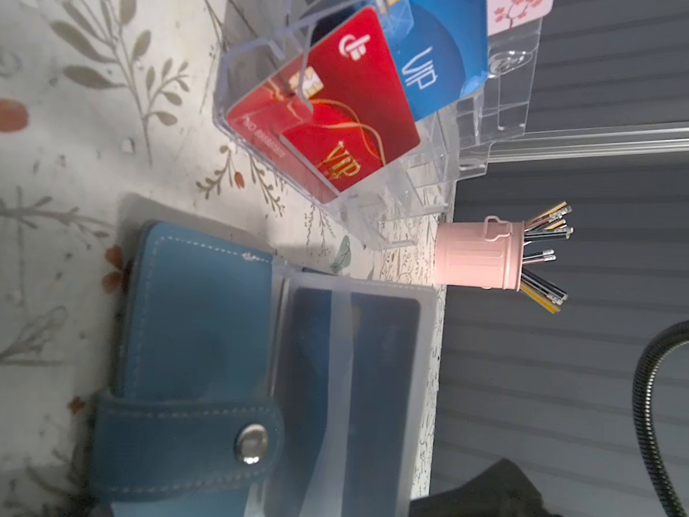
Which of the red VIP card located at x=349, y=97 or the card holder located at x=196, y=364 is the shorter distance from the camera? card holder
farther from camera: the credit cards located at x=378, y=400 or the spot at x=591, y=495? spot at x=591, y=495
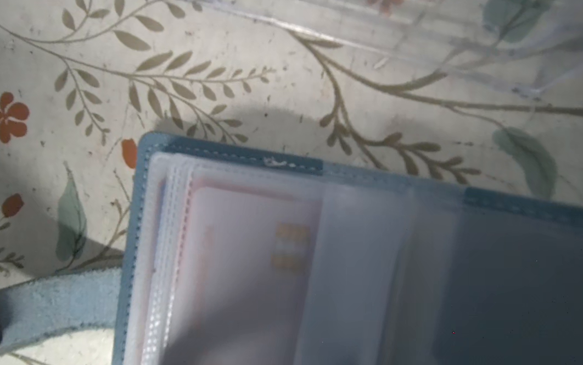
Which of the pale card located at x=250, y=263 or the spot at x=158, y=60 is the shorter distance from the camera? pale card located at x=250, y=263
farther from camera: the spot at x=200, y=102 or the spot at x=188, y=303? spot at x=200, y=102
